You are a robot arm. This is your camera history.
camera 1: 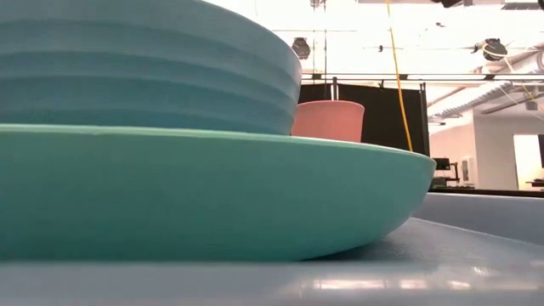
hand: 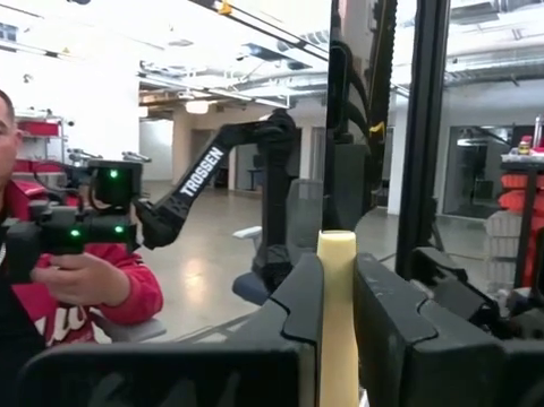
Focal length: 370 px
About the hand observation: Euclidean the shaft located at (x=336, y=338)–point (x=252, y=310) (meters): 2.8
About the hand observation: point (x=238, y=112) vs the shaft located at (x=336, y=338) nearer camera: shaft located at (x=336, y=338)
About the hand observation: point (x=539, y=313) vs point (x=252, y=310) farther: point (x=252, y=310)
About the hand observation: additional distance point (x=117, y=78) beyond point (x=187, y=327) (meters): 2.7
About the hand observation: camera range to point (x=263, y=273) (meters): 0.7
